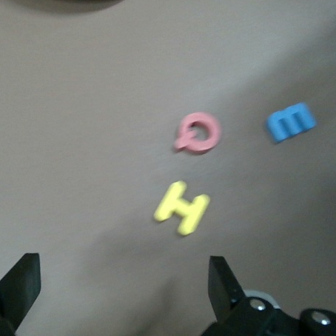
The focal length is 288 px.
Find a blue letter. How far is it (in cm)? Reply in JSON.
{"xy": [290, 121], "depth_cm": 23.6}
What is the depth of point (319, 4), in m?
0.28
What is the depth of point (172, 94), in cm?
24.7
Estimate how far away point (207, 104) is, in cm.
24.6
